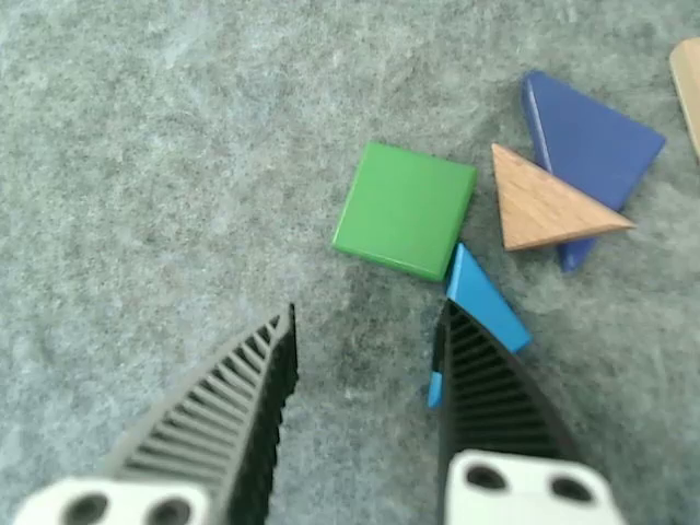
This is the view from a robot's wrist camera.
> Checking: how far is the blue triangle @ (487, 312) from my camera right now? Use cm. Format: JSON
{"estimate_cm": 12.7}
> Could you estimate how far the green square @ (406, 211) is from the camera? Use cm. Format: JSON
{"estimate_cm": 13.6}
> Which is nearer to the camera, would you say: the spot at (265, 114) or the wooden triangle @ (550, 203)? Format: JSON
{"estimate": "wooden triangle @ (550, 203)"}
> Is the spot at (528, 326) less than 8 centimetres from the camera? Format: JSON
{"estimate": false}
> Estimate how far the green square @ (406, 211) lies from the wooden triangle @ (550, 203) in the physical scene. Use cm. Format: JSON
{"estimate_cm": 3.6}
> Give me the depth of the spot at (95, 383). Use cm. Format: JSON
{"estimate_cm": 14.2}
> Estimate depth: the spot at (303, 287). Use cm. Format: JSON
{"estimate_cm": 14.3}
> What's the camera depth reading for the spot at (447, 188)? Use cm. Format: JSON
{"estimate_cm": 13.6}
